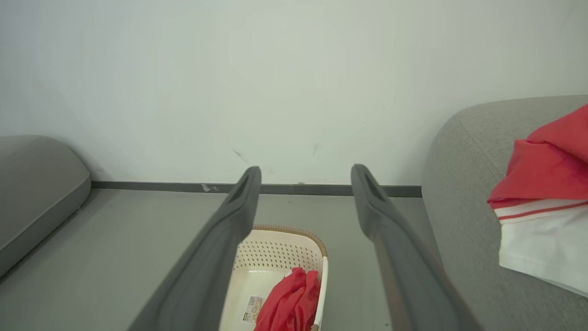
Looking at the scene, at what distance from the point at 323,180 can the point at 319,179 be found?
0.01 metres

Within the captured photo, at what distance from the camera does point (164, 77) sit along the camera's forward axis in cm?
62.1

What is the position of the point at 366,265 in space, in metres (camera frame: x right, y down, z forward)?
(0.178, 0.252, 0.557)

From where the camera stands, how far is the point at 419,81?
1.589 feet

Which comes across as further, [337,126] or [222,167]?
[222,167]

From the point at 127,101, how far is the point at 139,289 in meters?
0.56

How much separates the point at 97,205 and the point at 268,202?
79.1 centimetres

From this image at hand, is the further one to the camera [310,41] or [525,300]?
[310,41]

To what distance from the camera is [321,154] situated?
66.9 cm

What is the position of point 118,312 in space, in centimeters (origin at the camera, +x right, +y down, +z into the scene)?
(-45.9, 39.0, 56.0)

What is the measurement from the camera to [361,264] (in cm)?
56.0

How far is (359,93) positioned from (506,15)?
0.943ft

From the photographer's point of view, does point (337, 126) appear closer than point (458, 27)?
No

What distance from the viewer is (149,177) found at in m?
0.93

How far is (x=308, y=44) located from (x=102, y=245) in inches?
36.64

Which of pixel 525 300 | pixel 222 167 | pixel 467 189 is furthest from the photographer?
pixel 222 167

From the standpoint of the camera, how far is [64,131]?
2.840ft

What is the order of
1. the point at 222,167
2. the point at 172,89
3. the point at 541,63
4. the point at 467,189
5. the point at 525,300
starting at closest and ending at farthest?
the point at 525,300
the point at 467,189
the point at 541,63
the point at 172,89
the point at 222,167

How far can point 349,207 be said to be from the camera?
71.2 centimetres

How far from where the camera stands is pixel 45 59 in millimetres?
660

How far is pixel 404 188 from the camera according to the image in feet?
2.22

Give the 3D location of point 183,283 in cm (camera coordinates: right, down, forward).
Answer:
(-2.8, 3.1, 5.7)
